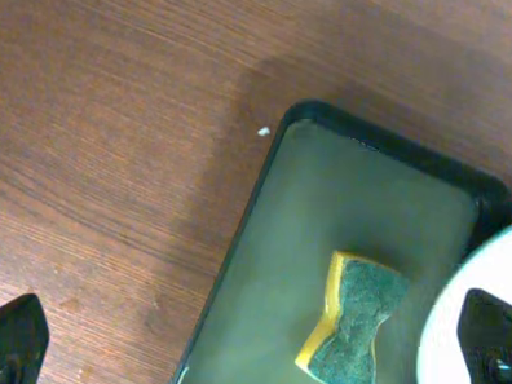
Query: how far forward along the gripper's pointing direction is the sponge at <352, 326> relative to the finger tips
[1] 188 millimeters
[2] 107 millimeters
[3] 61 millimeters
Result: [3] 61 millimeters
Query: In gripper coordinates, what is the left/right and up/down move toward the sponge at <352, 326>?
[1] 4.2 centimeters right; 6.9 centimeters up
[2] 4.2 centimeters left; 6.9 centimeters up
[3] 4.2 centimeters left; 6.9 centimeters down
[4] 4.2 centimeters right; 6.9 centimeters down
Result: [4] 4.2 centimeters right; 6.9 centimeters down
